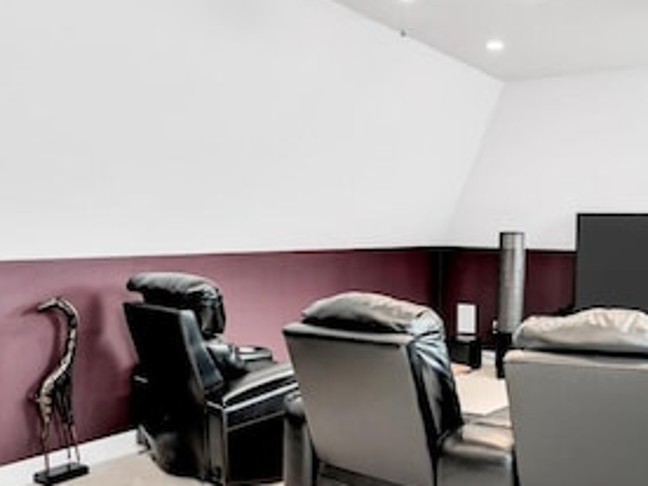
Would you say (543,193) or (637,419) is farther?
(543,193)

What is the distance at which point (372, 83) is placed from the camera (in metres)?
5.29

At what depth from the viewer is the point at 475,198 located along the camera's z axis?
7352 millimetres

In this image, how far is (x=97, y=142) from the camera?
13.7 ft

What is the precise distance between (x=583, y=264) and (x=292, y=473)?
405 centimetres

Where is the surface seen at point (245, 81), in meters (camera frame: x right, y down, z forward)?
(-0.46, -1.02, 4.48)

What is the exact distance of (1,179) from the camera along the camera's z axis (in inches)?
158

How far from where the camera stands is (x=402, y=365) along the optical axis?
8.54 feet

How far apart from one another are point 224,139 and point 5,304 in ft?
5.23

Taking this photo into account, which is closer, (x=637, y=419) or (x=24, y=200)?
(x=637, y=419)

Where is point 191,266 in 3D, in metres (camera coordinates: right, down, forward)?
(-0.94, 0.17, 5.45)

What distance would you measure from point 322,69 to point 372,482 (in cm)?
290

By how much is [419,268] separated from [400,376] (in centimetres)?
520

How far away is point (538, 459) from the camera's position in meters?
2.31

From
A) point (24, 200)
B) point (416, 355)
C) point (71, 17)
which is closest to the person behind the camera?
point (416, 355)

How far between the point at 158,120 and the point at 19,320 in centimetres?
144

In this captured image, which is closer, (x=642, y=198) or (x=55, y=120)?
(x=55, y=120)

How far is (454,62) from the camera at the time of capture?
5861 millimetres

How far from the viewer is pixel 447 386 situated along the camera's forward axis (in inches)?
109

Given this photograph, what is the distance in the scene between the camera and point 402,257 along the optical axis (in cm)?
750

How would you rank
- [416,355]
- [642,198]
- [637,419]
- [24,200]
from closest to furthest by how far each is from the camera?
[637,419] → [416,355] → [24,200] → [642,198]

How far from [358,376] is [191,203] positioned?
2.62 m

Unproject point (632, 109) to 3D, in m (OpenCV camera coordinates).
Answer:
(2.82, -1.22, 5.90)
